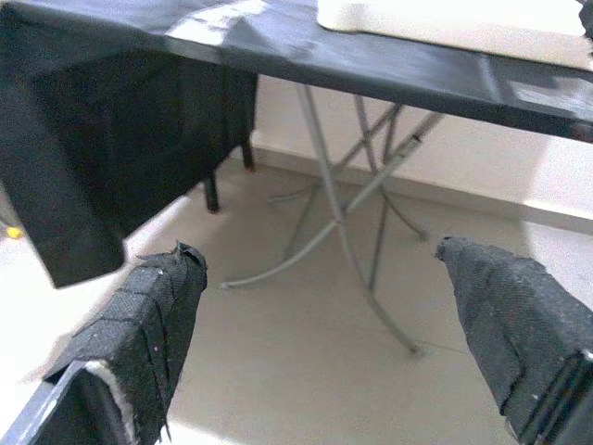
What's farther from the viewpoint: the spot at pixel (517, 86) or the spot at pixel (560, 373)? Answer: the spot at pixel (517, 86)
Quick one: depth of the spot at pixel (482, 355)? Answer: 0.08 meters
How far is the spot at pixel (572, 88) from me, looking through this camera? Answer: 0.40 meters
